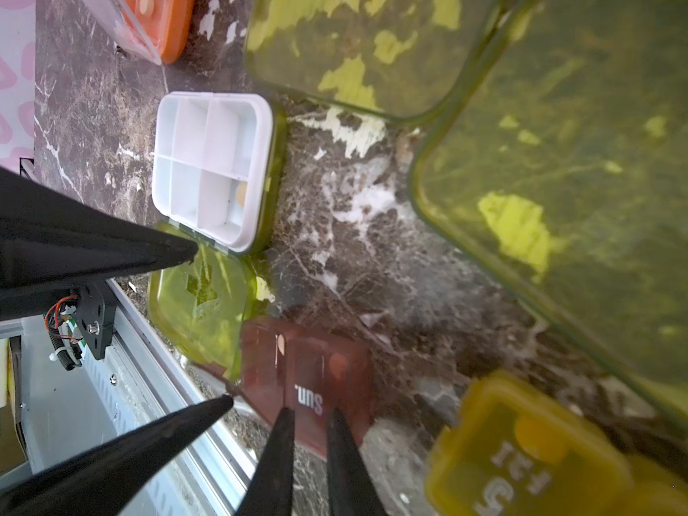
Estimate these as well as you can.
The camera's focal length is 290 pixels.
Straight-line distance, gripper fingertips to the yellow box at pixel (524, 459) (millimetres)? A rough figure will do. Format: JSON
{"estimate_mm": 58}

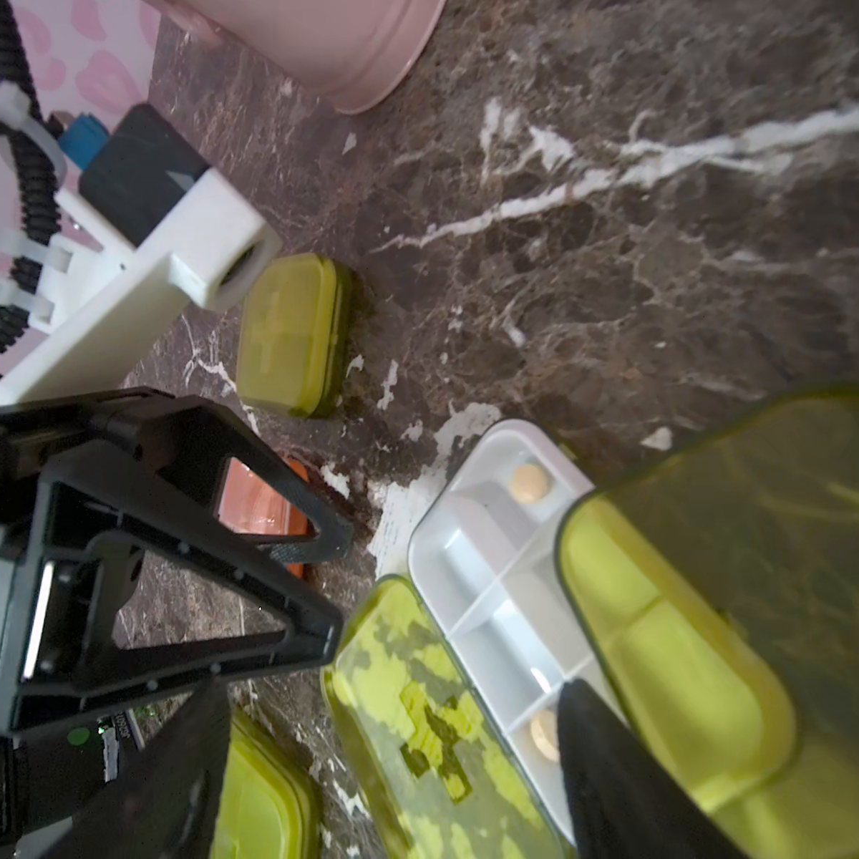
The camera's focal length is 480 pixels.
Straight-line distance, gripper fingertips to the lime-lidded pillbox at pixel (295, 320) (millimetres)? A rough figure will do. Format: JSON
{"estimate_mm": 162}

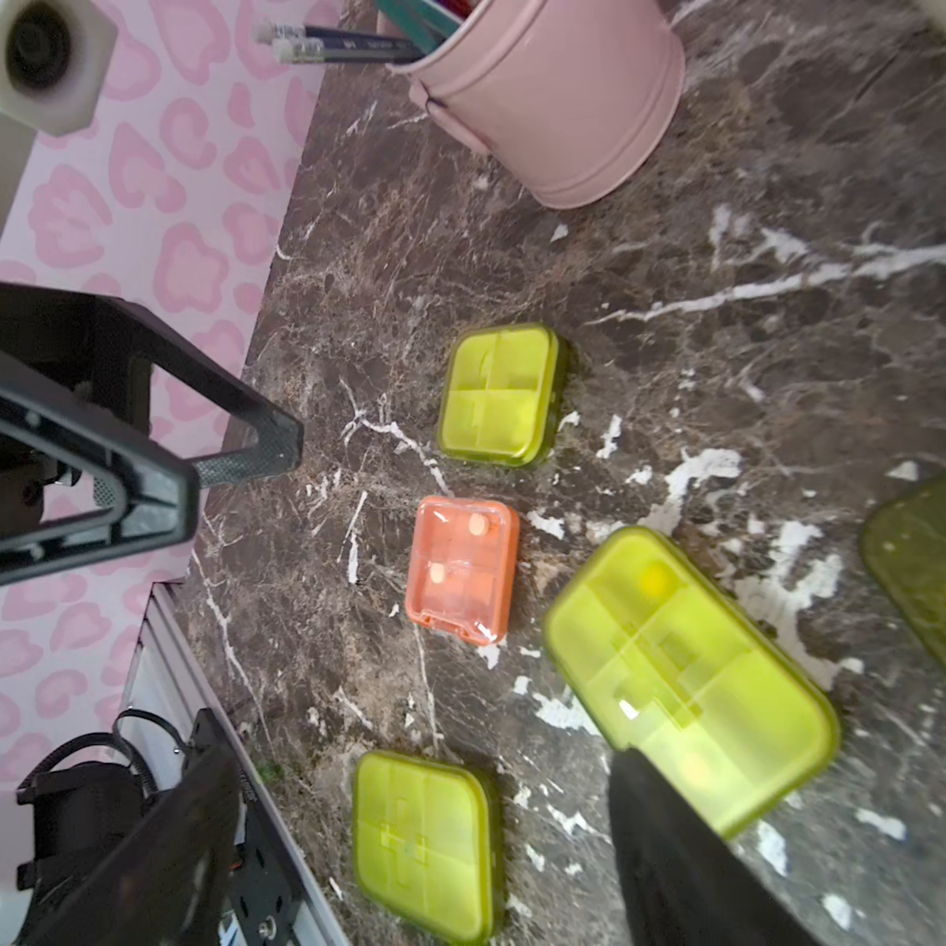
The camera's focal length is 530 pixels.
Straight-line distance, gripper fingertips to the lime-lidded pillbox at pixel (688, 691) (millimetres)? A rough figure will do. Format: JSON
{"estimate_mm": 139}

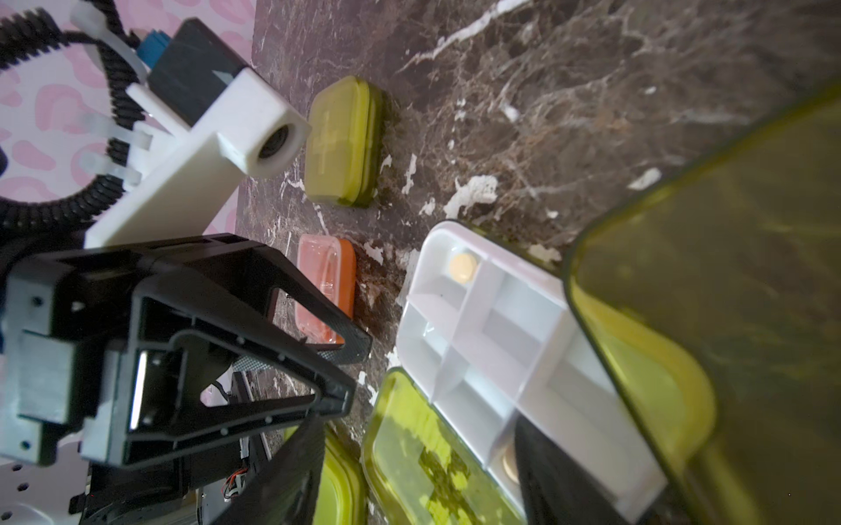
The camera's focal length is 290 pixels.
Straight-line distance, gripper fingertips to the white pillbox tray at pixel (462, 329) (millimetres)? A rough figure will do. Format: JSON
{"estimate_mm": 35}

